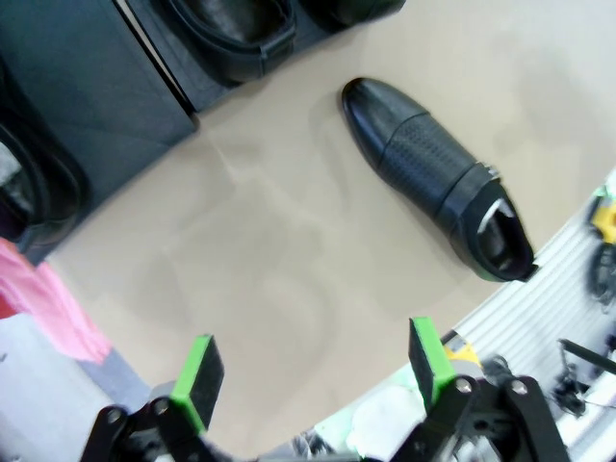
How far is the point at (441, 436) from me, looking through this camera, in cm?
7.3 centimetres.
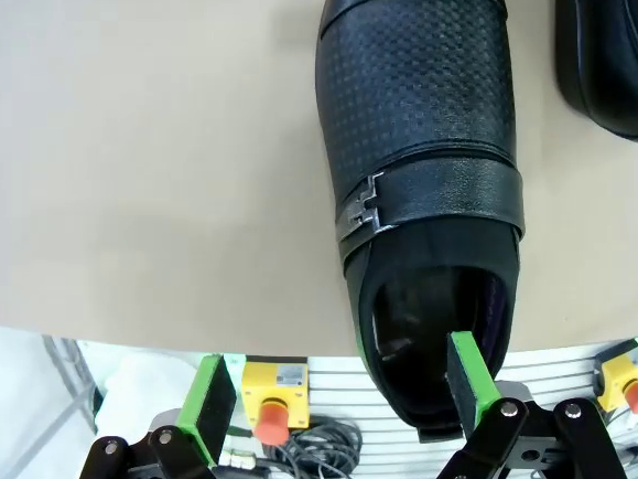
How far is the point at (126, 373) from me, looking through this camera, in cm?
45.0 centimetres.
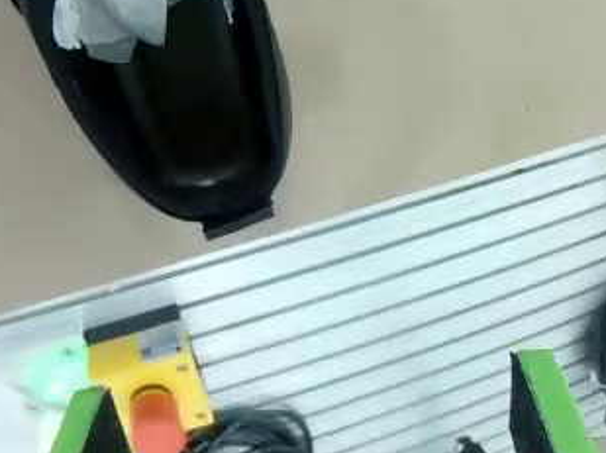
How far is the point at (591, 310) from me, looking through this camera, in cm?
65.6 centimetres.
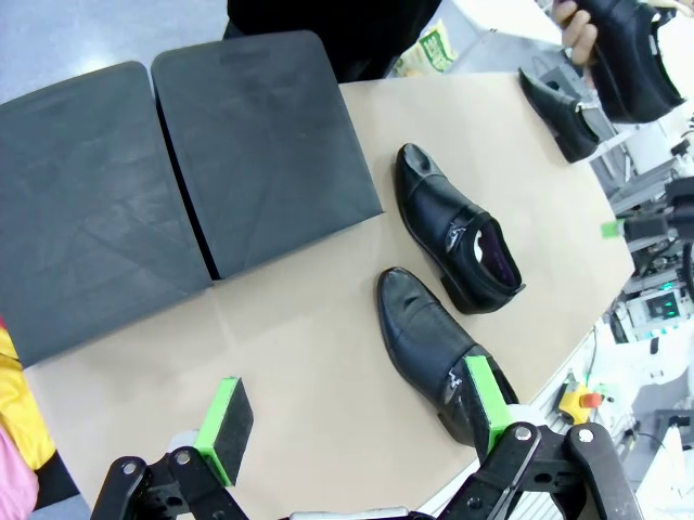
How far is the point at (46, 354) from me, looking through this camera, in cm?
27.8 centimetres.
